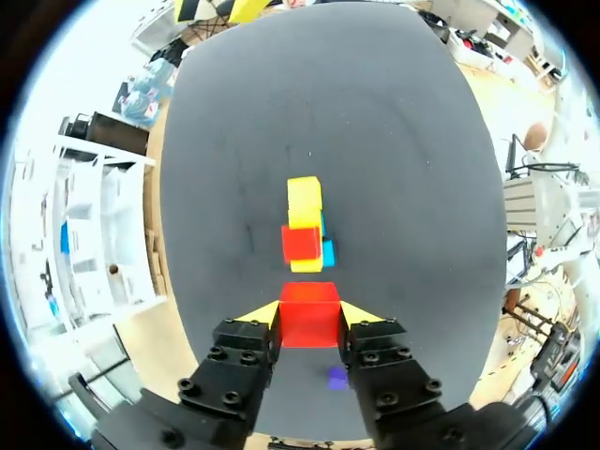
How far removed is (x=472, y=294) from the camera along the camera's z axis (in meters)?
0.24

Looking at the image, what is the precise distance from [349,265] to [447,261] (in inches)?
6.34

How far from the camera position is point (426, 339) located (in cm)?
25.8

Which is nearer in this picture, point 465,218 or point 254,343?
point 254,343

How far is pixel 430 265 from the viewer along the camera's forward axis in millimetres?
256

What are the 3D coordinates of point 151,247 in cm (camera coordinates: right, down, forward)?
(-120.7, 14.5, 115.2)

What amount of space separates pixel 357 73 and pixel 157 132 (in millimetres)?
1778

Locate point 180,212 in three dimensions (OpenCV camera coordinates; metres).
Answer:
(-0.249, -0.032, 0.324)

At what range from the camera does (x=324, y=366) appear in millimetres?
288

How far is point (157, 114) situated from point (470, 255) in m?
2.17

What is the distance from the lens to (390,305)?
0.27m

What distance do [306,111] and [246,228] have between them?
213 mm

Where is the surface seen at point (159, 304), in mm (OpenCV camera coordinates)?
(-1280, 645, 1243)

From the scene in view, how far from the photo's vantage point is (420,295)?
0.26 m

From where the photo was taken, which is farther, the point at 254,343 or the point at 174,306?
the point at 174,306

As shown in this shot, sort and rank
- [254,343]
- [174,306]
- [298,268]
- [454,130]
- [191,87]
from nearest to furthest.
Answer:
[254,343] → [298,268] → [454,130] → [191,87] → [174,306]

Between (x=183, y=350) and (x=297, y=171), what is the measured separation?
1857 millimetres

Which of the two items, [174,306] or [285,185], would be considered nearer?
[285,185]

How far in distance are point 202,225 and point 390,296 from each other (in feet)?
1.10

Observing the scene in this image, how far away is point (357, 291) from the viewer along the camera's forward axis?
0.28 metres

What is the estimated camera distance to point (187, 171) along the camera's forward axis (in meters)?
0.32

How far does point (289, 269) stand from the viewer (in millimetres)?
292

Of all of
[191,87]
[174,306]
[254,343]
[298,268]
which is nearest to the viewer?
[254,343]
